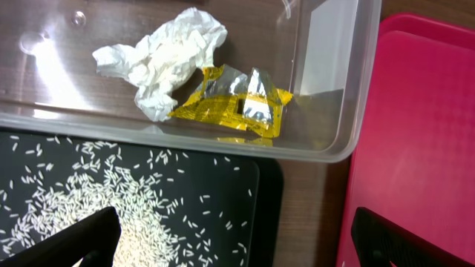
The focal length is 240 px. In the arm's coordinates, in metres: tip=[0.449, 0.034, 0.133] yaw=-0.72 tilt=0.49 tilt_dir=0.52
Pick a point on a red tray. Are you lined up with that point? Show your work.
Red tray: pixel (411, 182)
Going straight down, the gripper lands at: (212, 170)
Offset right in the picture: about 0.232 m
Offset up in the picture: about -0.019 m
Picture right, in the arm's axes = (cos(yaw), sin(yaw)) = (cos(-0.72), sin(-0.72)) = (0.752, -0.659)
Picture up, in the arm's axes = (-sin(yaw), cos(yaw)) = (0.659, 0.752)
Move = offset right * picture right + offset up * picture up = 0.232 * (0.752, -0.659) + (-0.019) * (0.659, 0.752) = (0.162, -0.167) m
Target = tip + move = (0.449, 0.034) + (0.162, -0.167) = (0.611, -0.133) m
Distance to move = sqrt(0.162^2 + (-0.167)^2) = 0.233 m
Lined up (within 0.02 m)? 0.233 >= 0.02, so no
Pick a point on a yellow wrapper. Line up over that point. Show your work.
Yellow wrapper: pixel (238, 101)
Going straight down, the gripper lands at: (212, 170)
Offset right in the picture: about 0.017 m
Offset up in the picture: about 0.060 m
Picture right, in the arm's axes = (cos(yaw), sin(yaw)) = (cos(-0.72), sin(-0.72)) = (0.752, -0.659)
Picture up, in the arm's axes = (-sin(yaw), cos(yaw)) = (0.659, 0.752)
Move = offset right * picture right + offset up * picture up = 0.017 * (0.752, -0.659) + 0.060 * (0.659, 0.752) = (0.052, 0.034) m
Target = tip + move = (0.449, 0.034) + (0.052, 0.034) = (0.501, 0.068) m
Distance to move = sqrt(0.052^2 + 0.034^2) = 0.062 m
Already lined up (within 0.02 m)? 0.062 >= 0.02, so no
